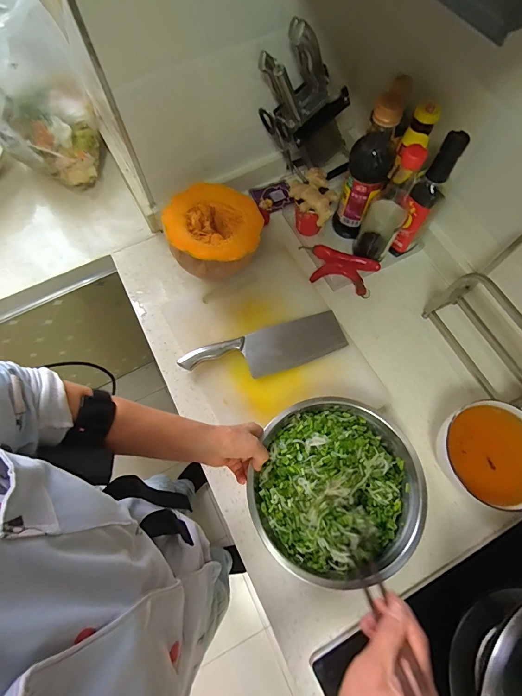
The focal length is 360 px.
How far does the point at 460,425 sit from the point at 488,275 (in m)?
0.268

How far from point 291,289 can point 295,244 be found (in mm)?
109

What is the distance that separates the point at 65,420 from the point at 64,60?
0.725 meters

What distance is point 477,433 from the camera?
1.823 feet

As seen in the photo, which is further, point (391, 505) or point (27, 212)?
point (27, 212)

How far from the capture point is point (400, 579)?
21.09 inches

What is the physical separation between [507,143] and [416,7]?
11.56 inches

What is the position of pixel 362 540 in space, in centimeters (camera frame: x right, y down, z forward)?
(13.3, 25.0, 46.4)

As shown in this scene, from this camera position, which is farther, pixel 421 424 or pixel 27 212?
pixel 27 212

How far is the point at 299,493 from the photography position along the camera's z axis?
0.486 metres

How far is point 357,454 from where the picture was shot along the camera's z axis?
0.518 metres

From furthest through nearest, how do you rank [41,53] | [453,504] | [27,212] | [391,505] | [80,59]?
[27,212]
[80,59]
[41,53]
[453,504]
[391,505]

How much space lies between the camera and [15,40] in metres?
0.588

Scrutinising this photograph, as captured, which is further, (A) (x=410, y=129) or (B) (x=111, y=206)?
(B) (x=111, y=206)

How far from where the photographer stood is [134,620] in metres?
0.229

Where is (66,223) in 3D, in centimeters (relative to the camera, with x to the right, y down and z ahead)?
(-45.3, -29.0, 82.8)

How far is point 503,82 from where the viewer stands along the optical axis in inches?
20.18

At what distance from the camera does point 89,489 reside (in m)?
0.282

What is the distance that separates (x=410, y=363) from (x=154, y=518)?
49.4 cm

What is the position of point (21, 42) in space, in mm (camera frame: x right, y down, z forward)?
(-399, -508, 591)

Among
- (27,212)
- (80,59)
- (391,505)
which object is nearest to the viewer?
(391,505)

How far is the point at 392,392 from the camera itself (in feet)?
2.070

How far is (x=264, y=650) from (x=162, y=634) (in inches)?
46.40
